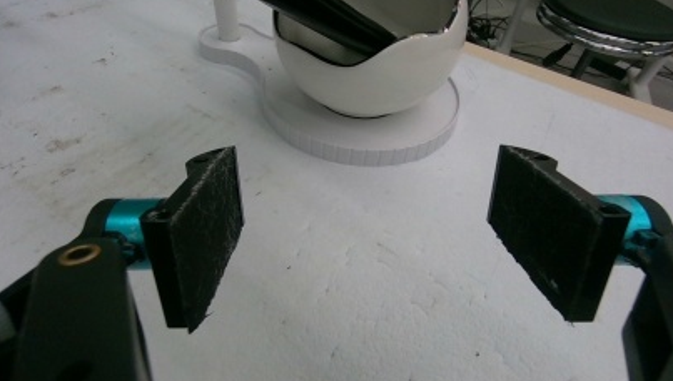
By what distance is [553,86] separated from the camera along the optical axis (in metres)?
0.354

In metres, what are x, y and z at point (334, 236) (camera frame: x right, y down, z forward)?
(-0.001, 0.028, 0.219)

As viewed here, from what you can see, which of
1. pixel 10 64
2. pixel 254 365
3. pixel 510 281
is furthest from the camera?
pixel 10 64

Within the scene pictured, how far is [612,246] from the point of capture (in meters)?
0.075

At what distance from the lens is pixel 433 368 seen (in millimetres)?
172

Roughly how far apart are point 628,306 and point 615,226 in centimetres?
17.4

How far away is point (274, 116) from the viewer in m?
0.275

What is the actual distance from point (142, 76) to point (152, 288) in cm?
21.3

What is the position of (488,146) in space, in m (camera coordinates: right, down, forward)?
(0.120, -0.035, 0.286)

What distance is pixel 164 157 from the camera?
0.252 m

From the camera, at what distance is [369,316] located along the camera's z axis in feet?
0.613

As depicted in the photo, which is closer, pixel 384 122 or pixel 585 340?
pixel 585 340

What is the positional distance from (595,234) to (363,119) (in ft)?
0.699

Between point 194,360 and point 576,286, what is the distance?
0.520ft

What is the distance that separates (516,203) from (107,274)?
98mm

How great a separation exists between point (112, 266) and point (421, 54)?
198 millimetres

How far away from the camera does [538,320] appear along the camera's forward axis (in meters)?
0.192

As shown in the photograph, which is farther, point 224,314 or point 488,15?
point 488,15

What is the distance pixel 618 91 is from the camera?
1583mm

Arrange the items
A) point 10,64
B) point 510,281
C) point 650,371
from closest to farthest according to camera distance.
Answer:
point 650,371
point 510,281
point 10,64

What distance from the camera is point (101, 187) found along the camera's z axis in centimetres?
23.1

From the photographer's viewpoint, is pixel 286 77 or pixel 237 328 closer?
pixel 237 328

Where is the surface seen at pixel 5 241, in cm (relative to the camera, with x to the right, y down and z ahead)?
(-18.4, 2.8, 20.1)
